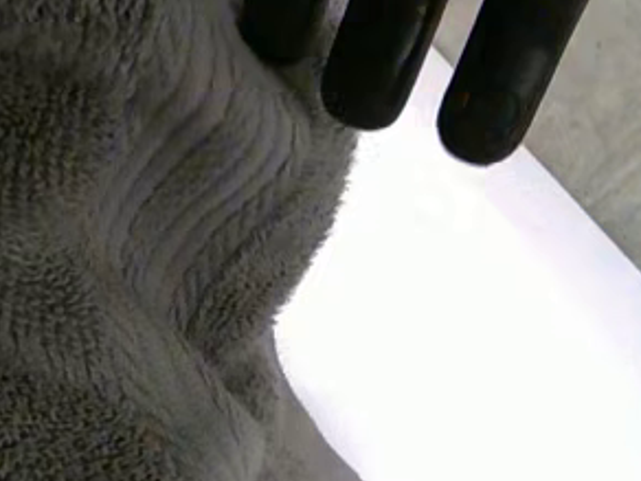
- Which one's nearer, the spot at pixel (x=380, y=275) or the spot at pixel (x=609, y=400)?
= spot at pixel (x=380, y=275)
- The spot at pixel (x=420, y=471) or the spot at pixel (x=552, y=291), which one's closer?
= spot at pixel (x=420, y=471)
- Depth estimate for the spot at pixel (x=372, y=442), please. Answer in centimetres. No need to be exact. Digits only.
= 29
